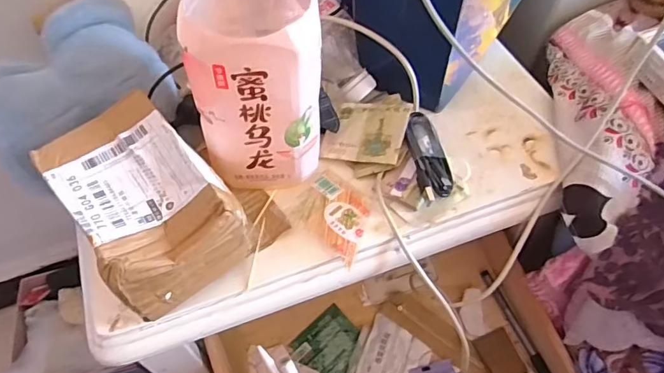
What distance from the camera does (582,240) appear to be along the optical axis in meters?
0.406

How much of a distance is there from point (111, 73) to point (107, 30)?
0.043m

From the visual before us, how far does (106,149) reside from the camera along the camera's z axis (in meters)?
0.335

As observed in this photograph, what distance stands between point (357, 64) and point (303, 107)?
13.8 centimetres

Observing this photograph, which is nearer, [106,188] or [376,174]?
[106,188]

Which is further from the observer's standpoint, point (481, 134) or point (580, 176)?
point (481, 134)

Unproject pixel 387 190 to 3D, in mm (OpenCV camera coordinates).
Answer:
(45, 3, 401)

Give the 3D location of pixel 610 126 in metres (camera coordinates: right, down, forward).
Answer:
(0.232, -0.050, 0.410)

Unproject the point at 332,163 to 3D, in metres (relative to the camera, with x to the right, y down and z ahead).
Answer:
(0.001, -0.020, 0.420)

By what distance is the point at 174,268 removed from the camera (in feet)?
1.004

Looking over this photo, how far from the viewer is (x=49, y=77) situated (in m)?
0.375

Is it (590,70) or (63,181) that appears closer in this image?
(63,181)

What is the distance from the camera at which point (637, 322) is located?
1.335ft

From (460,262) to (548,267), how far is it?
0.122m

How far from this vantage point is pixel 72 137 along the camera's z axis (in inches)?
13.29

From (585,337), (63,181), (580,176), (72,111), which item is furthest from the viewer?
(585,337)

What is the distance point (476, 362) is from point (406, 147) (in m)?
0.278

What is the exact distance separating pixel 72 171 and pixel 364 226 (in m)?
0.216

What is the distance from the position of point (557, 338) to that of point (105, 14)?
518mm

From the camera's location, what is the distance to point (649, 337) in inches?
15.86

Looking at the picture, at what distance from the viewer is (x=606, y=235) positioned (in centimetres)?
39.6

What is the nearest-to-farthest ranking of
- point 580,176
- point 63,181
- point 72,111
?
1. point 63,181
2. point 72,111
3. point 580,176

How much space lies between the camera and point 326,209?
0.388 metres
